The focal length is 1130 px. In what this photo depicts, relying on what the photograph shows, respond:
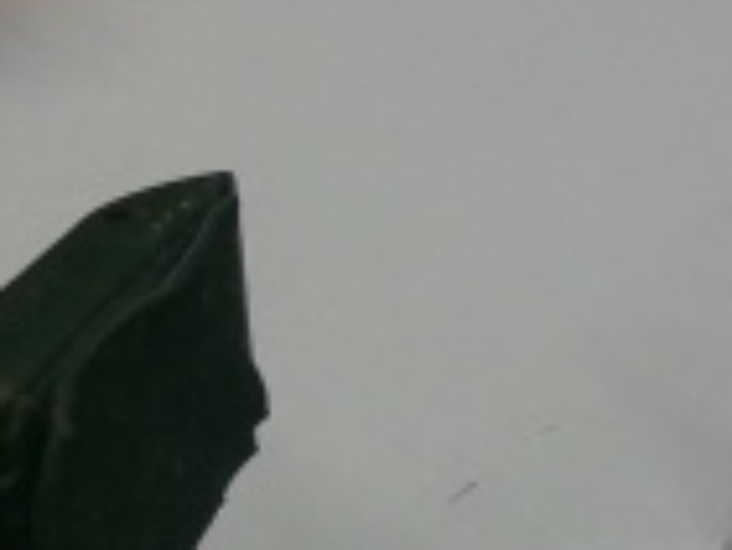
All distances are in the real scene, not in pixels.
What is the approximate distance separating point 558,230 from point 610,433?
0.058 metres

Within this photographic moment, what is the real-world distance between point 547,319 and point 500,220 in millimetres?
33

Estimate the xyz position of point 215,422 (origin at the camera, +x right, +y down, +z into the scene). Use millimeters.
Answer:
(-11, 11, 89)

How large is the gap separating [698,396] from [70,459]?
0.506 ft

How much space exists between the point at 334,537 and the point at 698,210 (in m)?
0.108

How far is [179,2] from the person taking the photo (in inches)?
13.16

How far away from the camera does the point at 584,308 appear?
0.728ft

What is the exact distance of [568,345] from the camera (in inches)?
8.47

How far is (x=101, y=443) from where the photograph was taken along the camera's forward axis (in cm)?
7.1

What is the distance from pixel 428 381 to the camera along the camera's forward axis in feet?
0.696

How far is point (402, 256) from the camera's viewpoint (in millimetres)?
240

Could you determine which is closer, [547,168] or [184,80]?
[547,168]

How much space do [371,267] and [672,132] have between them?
0.084 meters

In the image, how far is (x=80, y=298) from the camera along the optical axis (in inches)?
2.98

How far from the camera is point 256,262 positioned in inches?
9.64

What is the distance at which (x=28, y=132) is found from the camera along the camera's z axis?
290 mm

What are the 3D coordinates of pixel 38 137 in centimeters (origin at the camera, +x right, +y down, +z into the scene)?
(-7.6, -3.4, 28.7)

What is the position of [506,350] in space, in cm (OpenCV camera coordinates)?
(2.7, 1.4, 21.6)

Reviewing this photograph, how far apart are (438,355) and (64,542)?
15.2 centimetres
